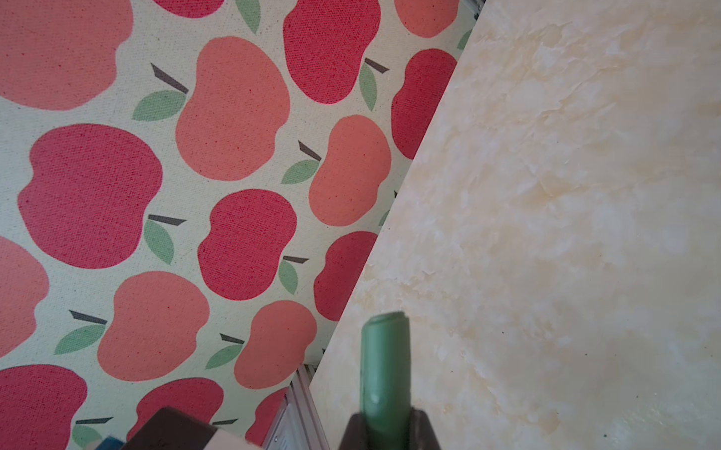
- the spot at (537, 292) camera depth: 31.1 centimeters.
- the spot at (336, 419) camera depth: 52.1 centimeters.
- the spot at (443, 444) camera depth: 34.6 centimeters.
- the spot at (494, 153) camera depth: 41.7 centimeters.
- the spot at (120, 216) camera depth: 49.0 centimeters.
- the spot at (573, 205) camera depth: 30.9 centimeters.
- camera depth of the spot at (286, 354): 66.2 centimeters.
